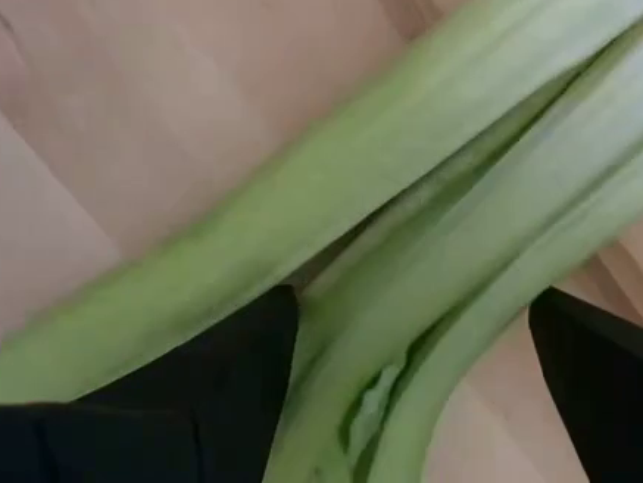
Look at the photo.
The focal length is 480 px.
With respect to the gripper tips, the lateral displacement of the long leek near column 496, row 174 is 0.014 m right.
